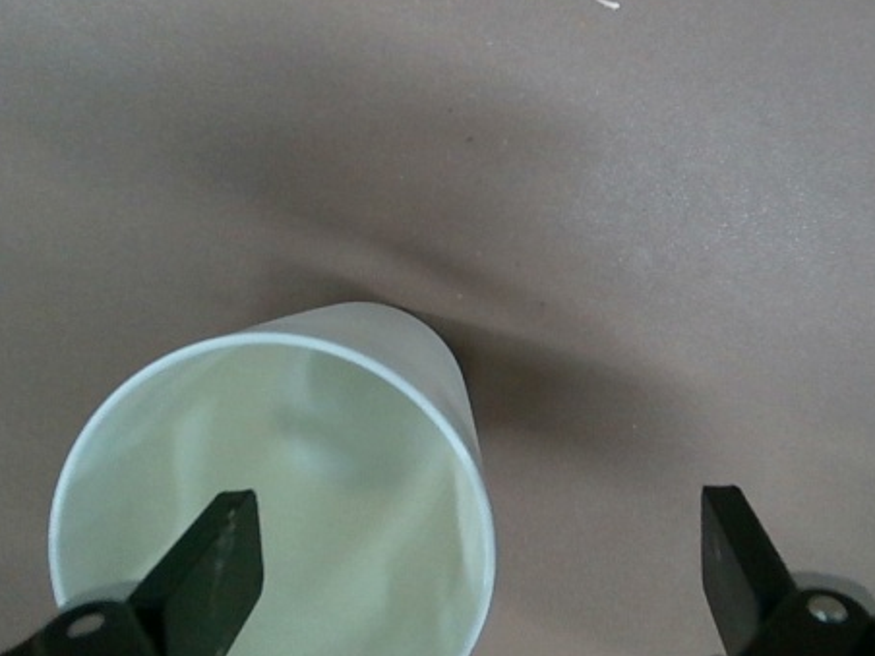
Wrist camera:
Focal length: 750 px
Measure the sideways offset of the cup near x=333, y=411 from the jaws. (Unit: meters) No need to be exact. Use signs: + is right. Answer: -0.04
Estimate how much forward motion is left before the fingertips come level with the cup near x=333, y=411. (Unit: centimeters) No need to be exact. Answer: 4
